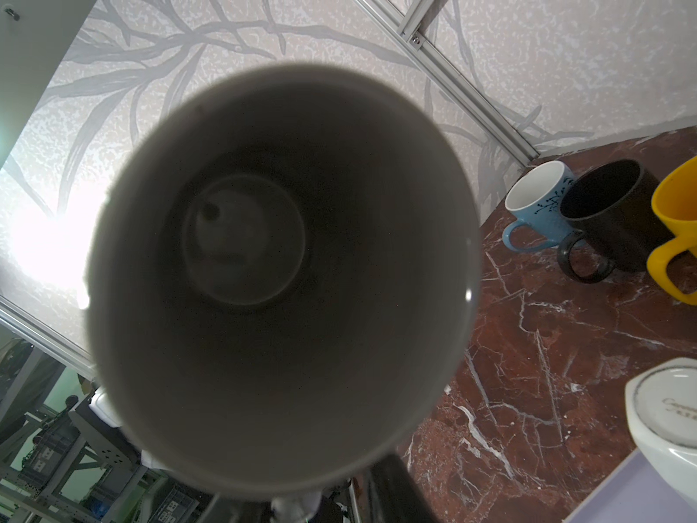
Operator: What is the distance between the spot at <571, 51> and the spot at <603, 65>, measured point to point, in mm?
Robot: About 48 millimetres apart.
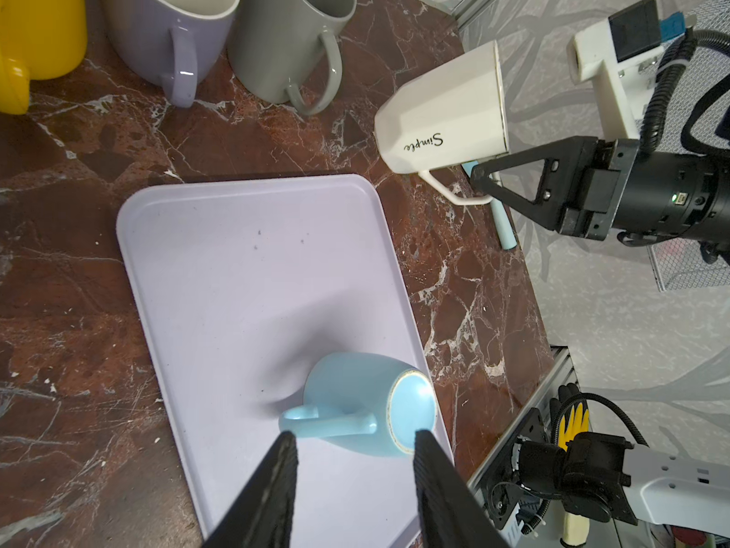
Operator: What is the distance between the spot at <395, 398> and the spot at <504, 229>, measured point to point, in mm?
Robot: About 454 millimetres apart.
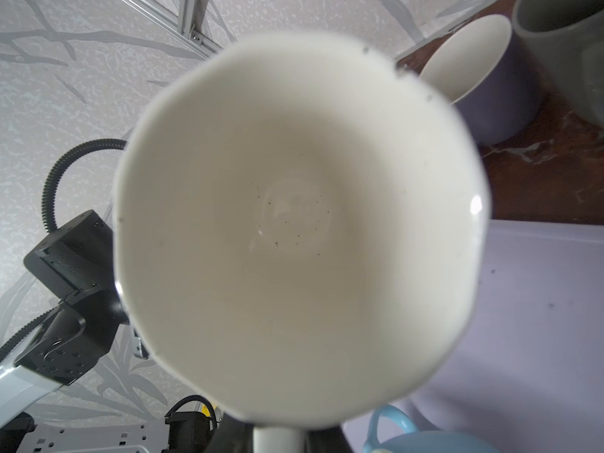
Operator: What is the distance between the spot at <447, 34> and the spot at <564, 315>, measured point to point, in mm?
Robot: About 400 millimetres apart.
